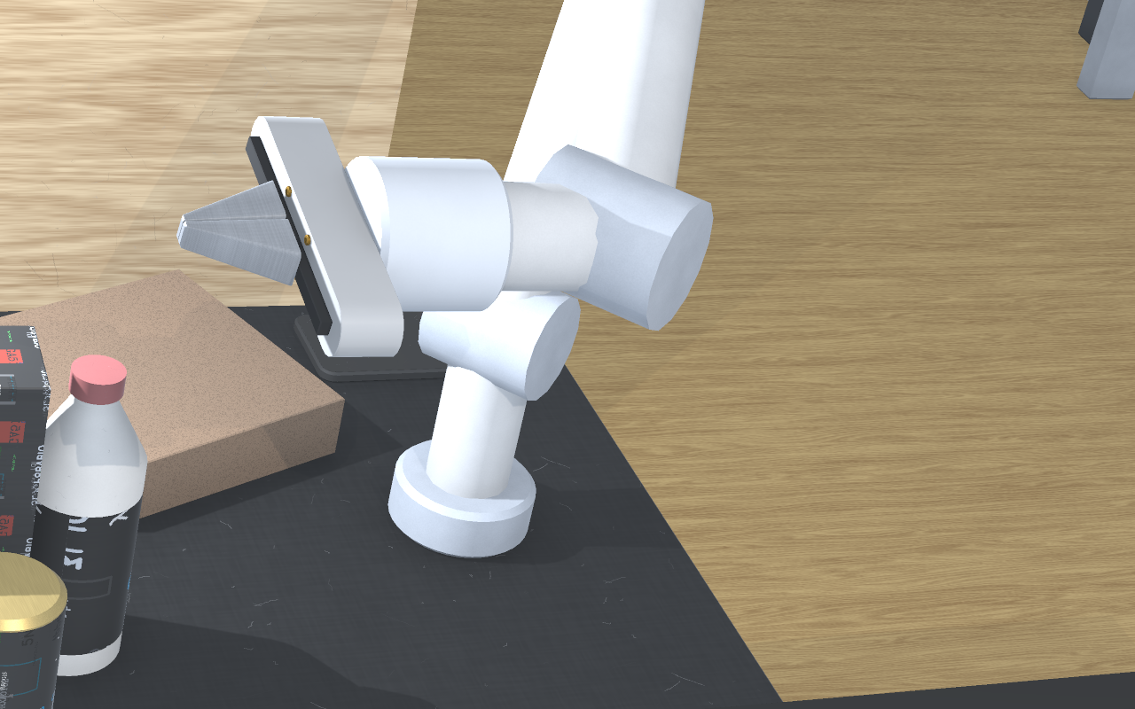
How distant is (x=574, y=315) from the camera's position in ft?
5.656

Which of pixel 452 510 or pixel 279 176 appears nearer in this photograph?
pixel 279 176

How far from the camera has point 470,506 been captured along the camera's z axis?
1751 mm

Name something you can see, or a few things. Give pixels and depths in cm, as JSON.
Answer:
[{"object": "box", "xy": [191, 385], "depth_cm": 179.0}]

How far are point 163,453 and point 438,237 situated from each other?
1.544ft

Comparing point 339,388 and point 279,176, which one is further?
point 339,388

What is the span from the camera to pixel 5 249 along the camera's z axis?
2.261 meters

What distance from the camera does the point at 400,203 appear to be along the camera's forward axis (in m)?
1.297

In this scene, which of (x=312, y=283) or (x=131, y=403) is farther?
(x=131, y=403)

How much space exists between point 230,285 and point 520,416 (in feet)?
2.199

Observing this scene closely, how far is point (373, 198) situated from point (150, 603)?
449 mm

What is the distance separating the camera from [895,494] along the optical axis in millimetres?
3083

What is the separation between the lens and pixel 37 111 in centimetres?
220.3

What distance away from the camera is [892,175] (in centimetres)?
377.1

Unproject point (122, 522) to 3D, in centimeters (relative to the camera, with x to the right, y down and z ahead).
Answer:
(-24.5, 9.3, 154.8)

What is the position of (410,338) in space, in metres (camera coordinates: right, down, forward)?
(-0.110, -0.011, 1.962)

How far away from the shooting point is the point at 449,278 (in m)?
1.313

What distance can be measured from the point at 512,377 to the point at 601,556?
164mm
